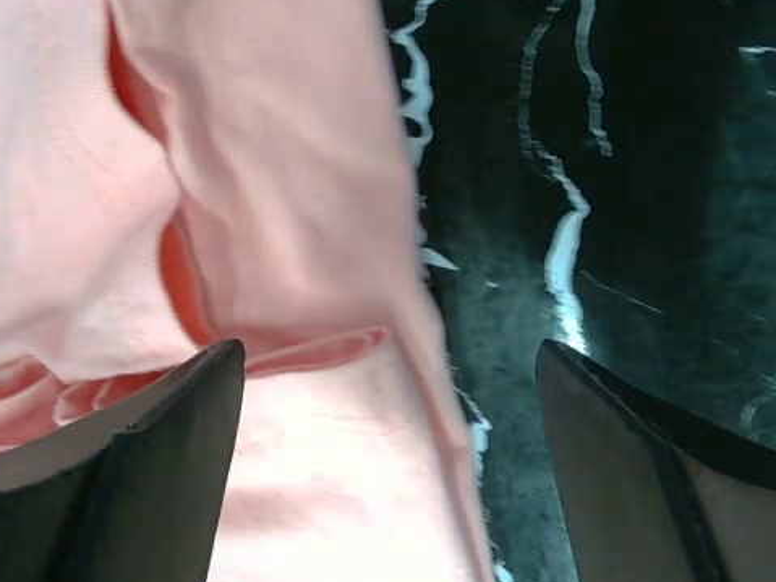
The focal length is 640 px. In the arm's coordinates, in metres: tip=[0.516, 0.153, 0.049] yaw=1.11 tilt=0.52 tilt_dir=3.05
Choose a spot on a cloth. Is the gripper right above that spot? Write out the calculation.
Cloth: pixel (138, 161)
Where the gripper would land: (410, 304)
Offset right in the picture ≈ -0.069 m
Offset up in the picture ≈ 0.040 m
Picture right, in the arm's axes = (cos(yaw), sin(yaw)) = (cos(1.11), sin(1.11)) = (0.445, 0.896)
Picture up, in the arm's axes = (-sin(yaw), cos(yaw)) = (-0.896, 0.445)
Move = offset right × picture right + offset up × picture up = -0.069 × (0.445, 0.896) + 0.040 × (-0.896, 0.445) = (-0.067, -0.044) m
New position = tip + move = (0.516, 0.153) + (-0.067, -0.044) = (0.449, 0.109) m
Length of the move = √((-0.067)² + (-0.044)²) = 0.080 m
Lined up (within 0.02 m)? 0.080 ≥ 0.02, so no
